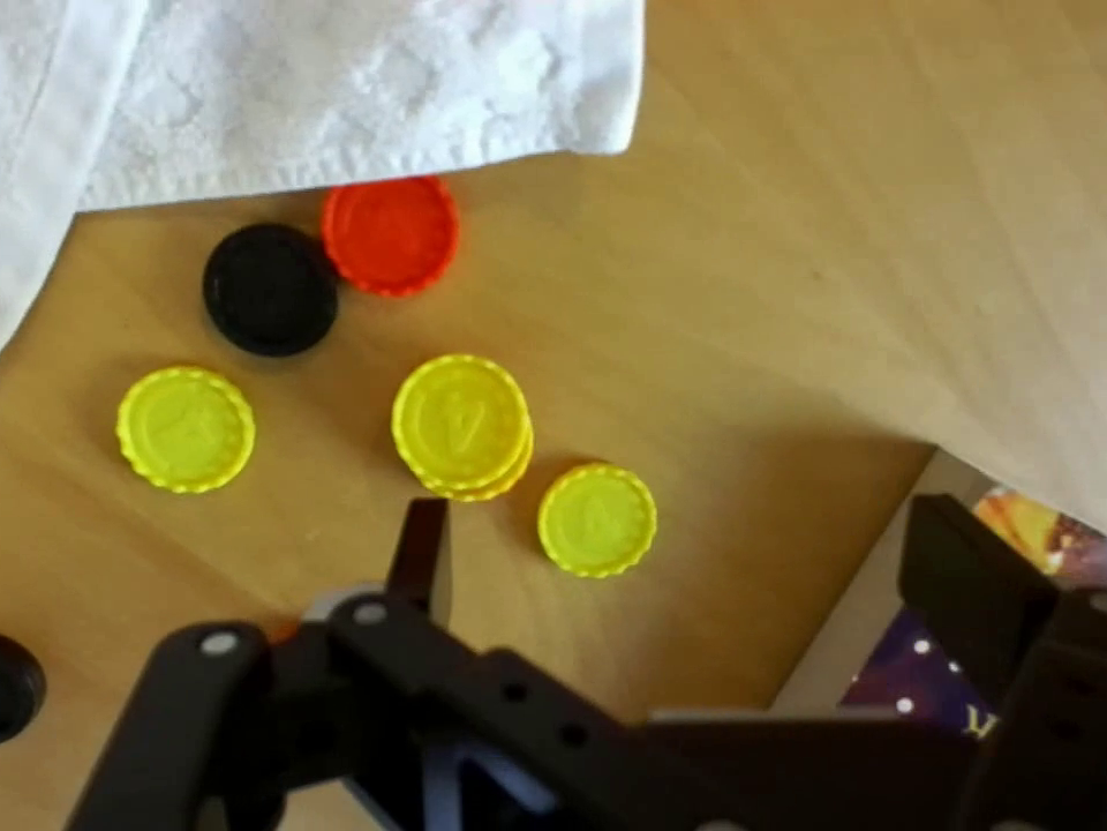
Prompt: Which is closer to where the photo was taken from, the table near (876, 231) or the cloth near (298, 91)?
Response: The cloth.

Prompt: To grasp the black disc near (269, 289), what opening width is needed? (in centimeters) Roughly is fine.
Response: 3 cm.

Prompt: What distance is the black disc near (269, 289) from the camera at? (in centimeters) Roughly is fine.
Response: 20 cm.

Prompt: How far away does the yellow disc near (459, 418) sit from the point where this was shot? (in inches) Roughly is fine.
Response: 8 in.

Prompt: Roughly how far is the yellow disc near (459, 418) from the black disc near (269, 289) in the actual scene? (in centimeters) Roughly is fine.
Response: 5 cm.

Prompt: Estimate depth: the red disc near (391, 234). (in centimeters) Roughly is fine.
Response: 20 cm.

